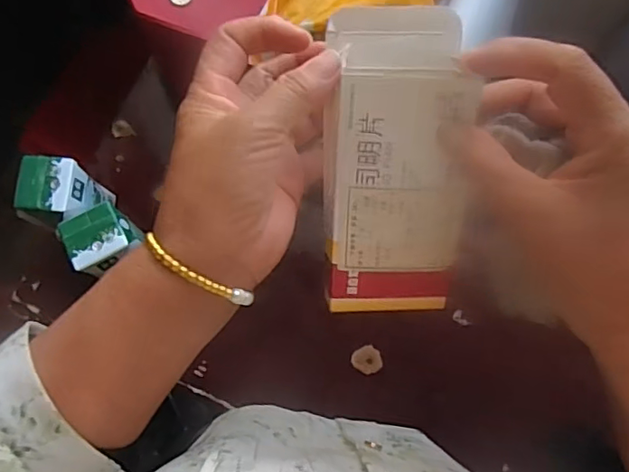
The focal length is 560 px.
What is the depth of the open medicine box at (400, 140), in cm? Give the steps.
Edge pixels: (400, 7), (397, 311)
True size ≈ 15.5 cm
Size in the image = √((400 − 397)² + (311 − 7)²) = 304 px
Distance = focal length × true size ÷ size in the image = 560 × 15.5 ÷ 304 = 28.6 cm
